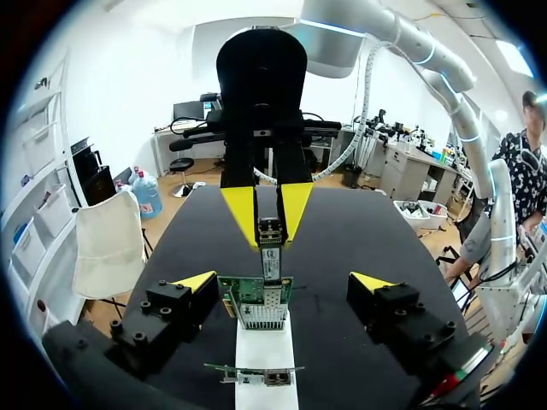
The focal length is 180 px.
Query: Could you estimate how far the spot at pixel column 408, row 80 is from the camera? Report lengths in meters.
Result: 1.92 metres
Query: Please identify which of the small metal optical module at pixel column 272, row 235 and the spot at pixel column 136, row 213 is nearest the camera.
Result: the small metal optical module at pixel column 272, row 235
